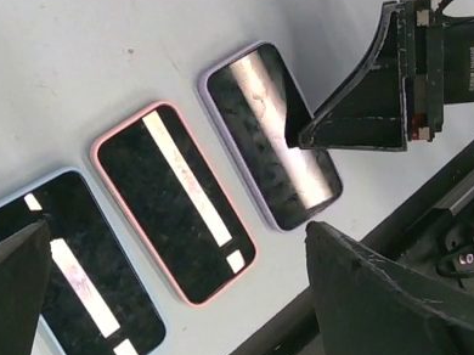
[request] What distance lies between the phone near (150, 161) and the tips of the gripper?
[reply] 20.1 cm.
